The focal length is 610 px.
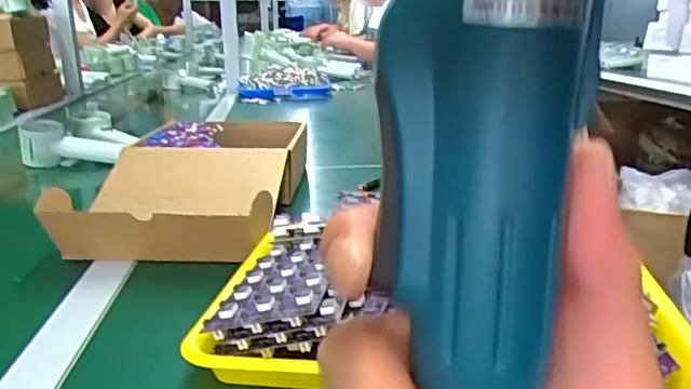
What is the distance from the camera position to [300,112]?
160.2 centimetres

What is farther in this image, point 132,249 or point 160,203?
point 160,203

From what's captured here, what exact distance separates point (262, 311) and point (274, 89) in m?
1.291

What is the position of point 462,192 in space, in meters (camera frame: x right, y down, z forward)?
(0.025, 0.000, 0.129)

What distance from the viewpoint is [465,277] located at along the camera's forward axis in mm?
131

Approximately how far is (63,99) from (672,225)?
1676 millimetres

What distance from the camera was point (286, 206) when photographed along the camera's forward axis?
755 mm

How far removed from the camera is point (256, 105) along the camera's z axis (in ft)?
5.178

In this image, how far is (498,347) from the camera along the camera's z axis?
132 mm

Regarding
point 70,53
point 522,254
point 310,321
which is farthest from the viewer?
point 70,53

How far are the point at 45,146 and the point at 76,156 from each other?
4.9cm

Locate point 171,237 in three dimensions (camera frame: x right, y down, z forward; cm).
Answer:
(-16.2, 4.0, 56.9)

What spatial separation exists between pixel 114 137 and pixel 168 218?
55.4 centimetres

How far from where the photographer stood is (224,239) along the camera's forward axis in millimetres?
569

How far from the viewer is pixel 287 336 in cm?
38.9

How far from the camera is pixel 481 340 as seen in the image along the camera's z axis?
13.2 centimetres

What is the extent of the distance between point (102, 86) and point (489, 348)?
2.013 meters

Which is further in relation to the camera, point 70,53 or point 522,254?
point 70,53

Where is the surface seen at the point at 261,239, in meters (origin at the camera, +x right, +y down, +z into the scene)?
(-0.075, 0.040, 0.551)

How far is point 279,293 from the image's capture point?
411mm

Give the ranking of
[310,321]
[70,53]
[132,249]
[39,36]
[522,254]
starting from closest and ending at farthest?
[522,254] < [310,321] < [132,249] < [39,36] < [70,53]

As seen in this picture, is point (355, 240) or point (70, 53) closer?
point (355, 240)

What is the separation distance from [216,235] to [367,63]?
5.927ft
